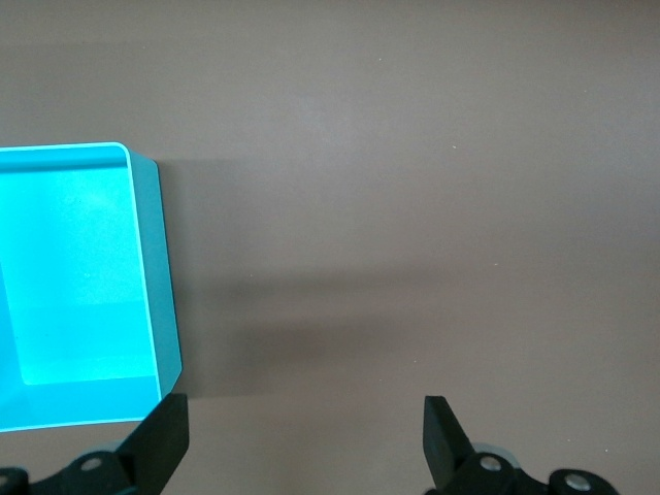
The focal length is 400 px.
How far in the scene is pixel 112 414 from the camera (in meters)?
0.461

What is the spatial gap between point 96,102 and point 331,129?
0.974ft

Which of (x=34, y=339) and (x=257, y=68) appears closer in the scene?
(x=257, y=68)

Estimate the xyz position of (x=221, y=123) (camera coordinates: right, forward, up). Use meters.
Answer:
(-0.143, 0.508, 0.164)

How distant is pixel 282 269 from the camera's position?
0.543 metres

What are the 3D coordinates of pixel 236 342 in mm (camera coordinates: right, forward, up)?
(-135, 557, -127)

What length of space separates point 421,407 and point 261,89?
1.624ft

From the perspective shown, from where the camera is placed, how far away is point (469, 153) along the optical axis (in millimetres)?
529

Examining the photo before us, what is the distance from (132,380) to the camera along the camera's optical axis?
542mm

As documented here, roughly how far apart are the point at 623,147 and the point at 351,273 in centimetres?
40.7

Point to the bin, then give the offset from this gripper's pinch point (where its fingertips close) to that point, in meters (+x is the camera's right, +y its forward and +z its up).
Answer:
(155, 278), offset (-0.200, 0.307, 0.030)

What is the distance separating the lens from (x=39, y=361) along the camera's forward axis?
1.764 feet

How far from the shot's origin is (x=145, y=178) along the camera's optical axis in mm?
460

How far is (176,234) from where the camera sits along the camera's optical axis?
20.79 inches

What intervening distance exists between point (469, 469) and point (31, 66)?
62.7 cm

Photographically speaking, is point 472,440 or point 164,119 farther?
point 472,440

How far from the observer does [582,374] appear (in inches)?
23.21

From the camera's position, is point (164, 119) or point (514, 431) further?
point (514, 431)
